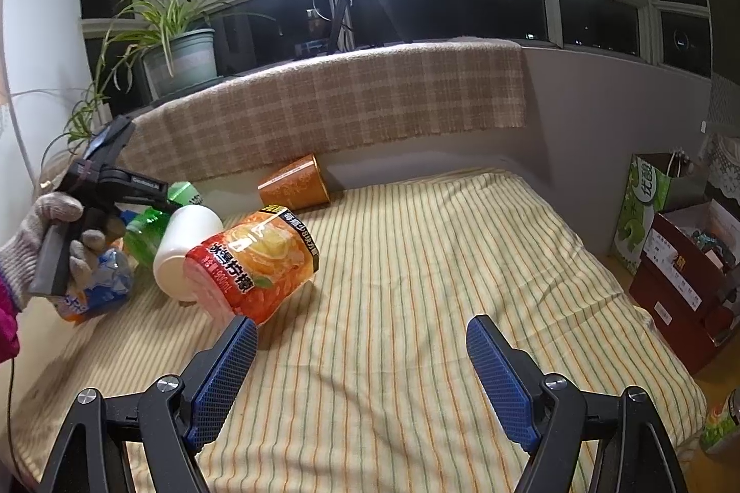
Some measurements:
What 3D move in camera directions (left/right, up/down, forward/back) takes the brown cup near (298, 186) to the position of the striped bed cloth near (361, 439)?
(1) 0.078 m right; 0.180 m down; 0.223 m back
(2) 0.078 m left; 0.180 m down; 0.223 m back
(3) 0.078 m right; 0.180 m up; 0.223 m back
(4) 0.078 m left; 0.180 m up; 0.223 m back
1
Does the brown cup come in wider than 0.13 m?
(1) No
(2) Yes
1
